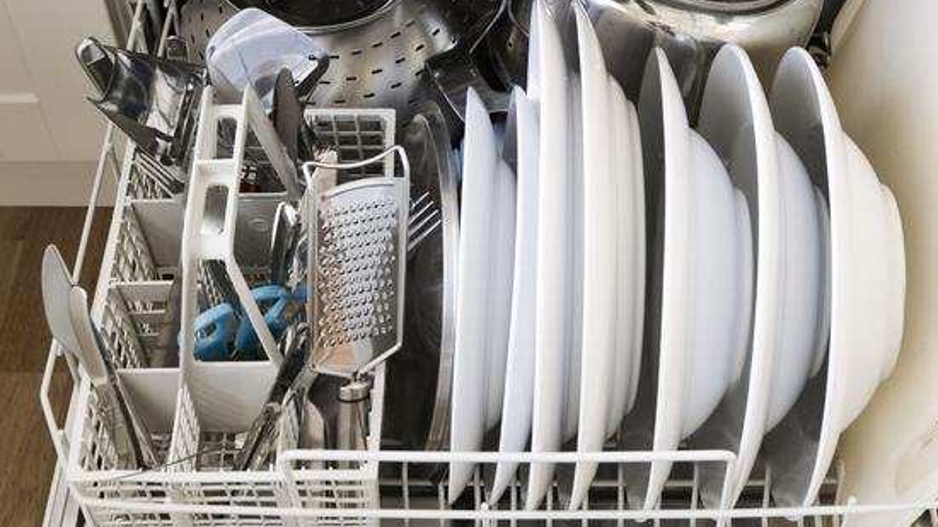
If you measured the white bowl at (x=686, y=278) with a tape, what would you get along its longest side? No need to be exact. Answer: roughly 239 mm
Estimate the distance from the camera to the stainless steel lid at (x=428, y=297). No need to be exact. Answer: roughly 1190 mm
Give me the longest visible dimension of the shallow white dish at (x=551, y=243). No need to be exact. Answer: roughly 254 mm
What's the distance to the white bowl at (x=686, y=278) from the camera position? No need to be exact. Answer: roughly 1062 mm
